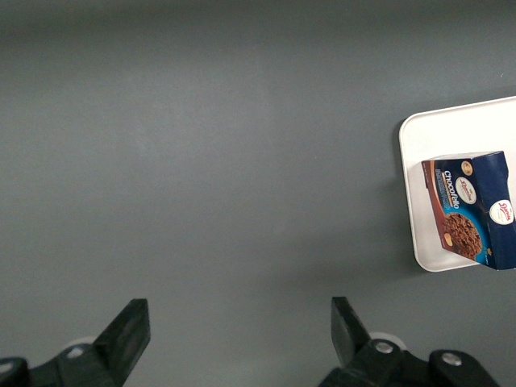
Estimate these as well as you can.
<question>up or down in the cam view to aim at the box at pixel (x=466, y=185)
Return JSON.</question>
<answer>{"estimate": "up"}</answer>
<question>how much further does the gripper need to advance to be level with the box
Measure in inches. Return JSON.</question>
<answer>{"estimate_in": 8.1}</answer>
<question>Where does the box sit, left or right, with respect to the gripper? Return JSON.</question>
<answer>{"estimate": "right"}</answer>
